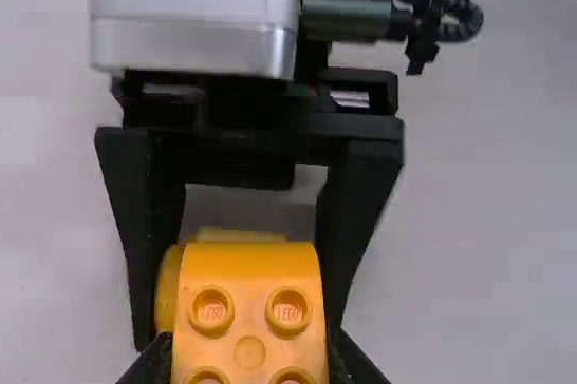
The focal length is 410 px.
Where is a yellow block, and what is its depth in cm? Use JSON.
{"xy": [249, 373], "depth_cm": 8.0}
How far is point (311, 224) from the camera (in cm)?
20.2
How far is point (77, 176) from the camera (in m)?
0.220
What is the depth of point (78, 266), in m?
0.186
